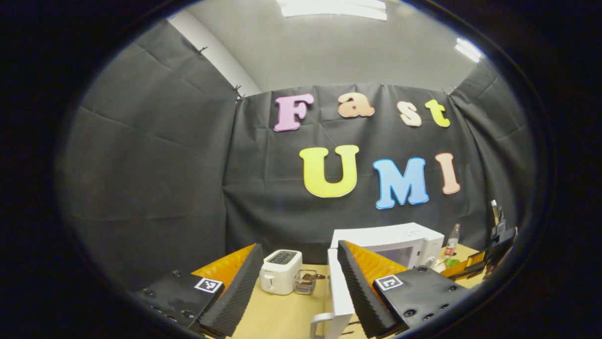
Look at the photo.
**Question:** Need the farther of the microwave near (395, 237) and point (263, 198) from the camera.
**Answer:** I think point (263, 198).

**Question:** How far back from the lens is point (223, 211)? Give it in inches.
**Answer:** Its depth is about 35.1 in.

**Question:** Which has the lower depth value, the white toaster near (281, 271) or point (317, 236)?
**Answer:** The white toaster near (281, 271), by the look of it.

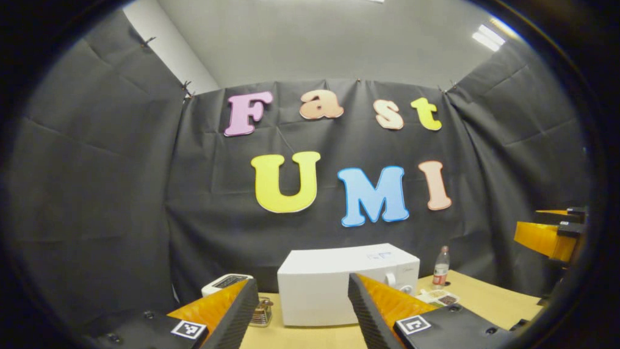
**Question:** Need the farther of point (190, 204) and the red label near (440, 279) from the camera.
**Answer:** I think point (190, 204).

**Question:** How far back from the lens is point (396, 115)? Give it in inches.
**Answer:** Its depth is about 45.2 in.

